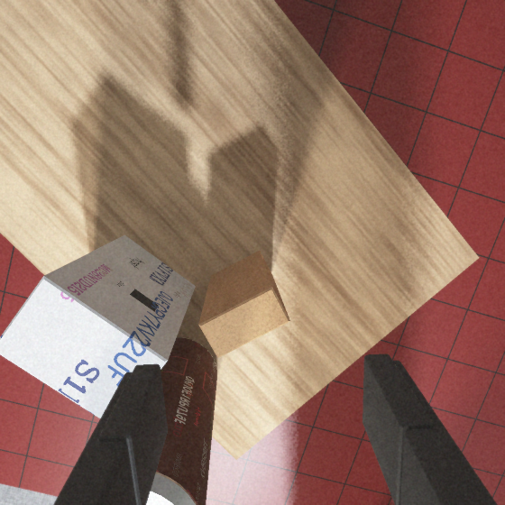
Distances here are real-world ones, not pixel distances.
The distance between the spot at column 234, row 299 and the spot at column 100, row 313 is 2 inches.
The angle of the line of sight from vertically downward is 10°.
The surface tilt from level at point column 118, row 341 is 0°.
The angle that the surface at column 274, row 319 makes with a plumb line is 90°.
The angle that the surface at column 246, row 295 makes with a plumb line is 1°.
